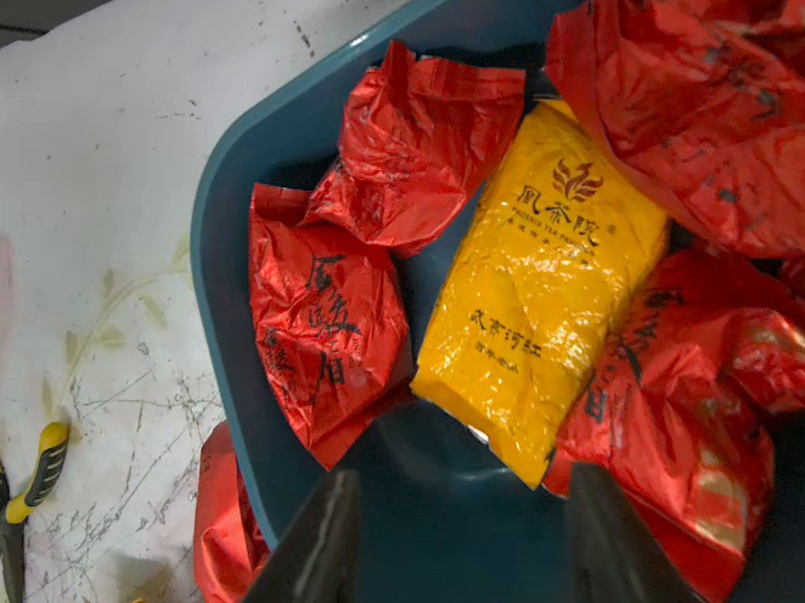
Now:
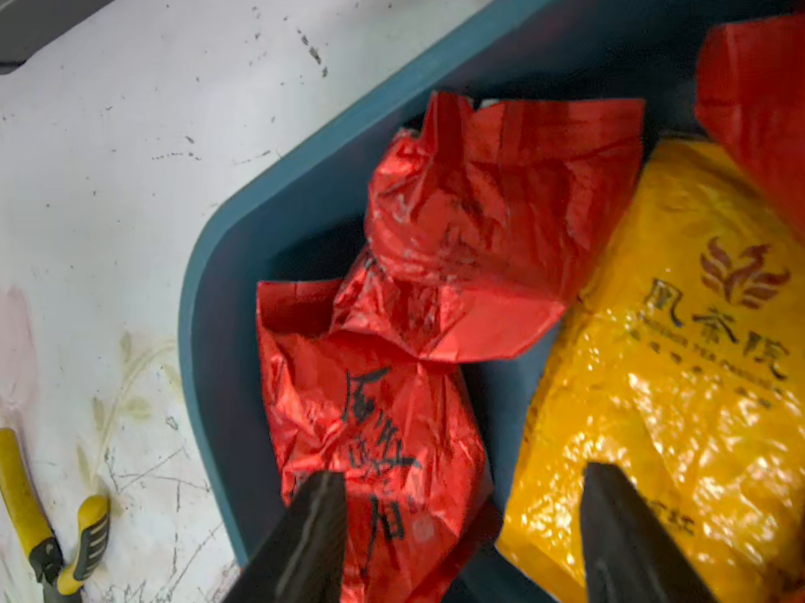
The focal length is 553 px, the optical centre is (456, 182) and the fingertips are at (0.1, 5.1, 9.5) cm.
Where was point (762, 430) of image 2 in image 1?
[582, 280]
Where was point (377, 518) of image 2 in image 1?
[325, 367]
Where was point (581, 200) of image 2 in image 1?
[481, 128]
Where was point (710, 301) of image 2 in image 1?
[556, 198]
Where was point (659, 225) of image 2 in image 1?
[531, 152]
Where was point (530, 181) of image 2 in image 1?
[449, 112]
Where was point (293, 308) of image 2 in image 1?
[277, 207]
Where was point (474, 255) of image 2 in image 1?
[409, 151]
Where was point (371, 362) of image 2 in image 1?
[331, 250]
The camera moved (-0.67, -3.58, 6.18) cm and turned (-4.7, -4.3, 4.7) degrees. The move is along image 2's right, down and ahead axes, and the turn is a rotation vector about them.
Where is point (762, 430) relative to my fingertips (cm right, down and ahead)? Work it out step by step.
Same point in image 1: (582, 280)
Lens distortion: small
With the camera's turn undone = (582, 280) rotated by (4.7, 4.3, -4.7) degrees = (631, 223)
Shift in y = 223 - 430 = -207 px
Pixels from centre = 223 - 182 = 41 px
Depth = (focal length * move down - pixels from centre * move ahead) / shift = (553 * (-3.58) - 41 * 6.18) / (-207) = (-1979.74 - 253.38) / (-207) = -2233.12 / (-207) = 10.8 cm
Right of the camera ≈ 6.0 cm
Down from the camera ≈ 4.5 cm
From the fingertips = (right, down, depth) - fingertips = (6.0, 4.5, 10.8) - (0.1, 5.1, 9.5) = (5.9, -0.6, 1.3) cm
If I closed now, would that point be between the fingertips? no
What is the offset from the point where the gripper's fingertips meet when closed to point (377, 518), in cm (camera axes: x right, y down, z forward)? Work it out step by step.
Same point in image 1: (325, 367)
Lens distortion: small
With the camera's turn undone = (325, 367) rotated by (4.7, 4.3, -4.7) degrees = (384, 324)
Shift in y = 324 - 518 = -194 px
Pixels from centre = 324 - 182 = 142 px
Depth = (focal length * move down - pixels from centre * move ahead) / shift = (553 * (-3.58) - 142 * 6.18) / (-194) = (-1979.74 - 877.56) / (-194) = -2857.3 / (-194) = 14.7 cm
Right of the camera ≈ -2.1 cm
Down from the camera ≈ 8.4 cm
From the fingertips = (right, down, depth) - fingertips = (-2.1, 8.4, 14.7) - (0.1, 5.1, 9.5) = (-2.2, 3.3, 5.2) cm
If I closed now, would that point be between the fingertips? no
